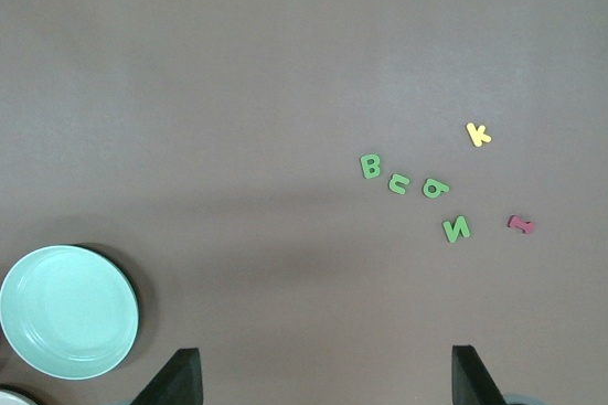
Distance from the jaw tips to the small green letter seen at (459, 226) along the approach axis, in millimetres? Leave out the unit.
420
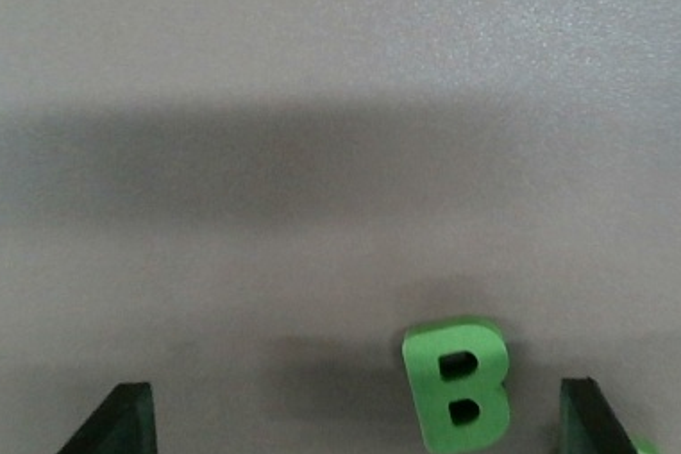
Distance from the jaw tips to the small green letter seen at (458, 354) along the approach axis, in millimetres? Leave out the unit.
8
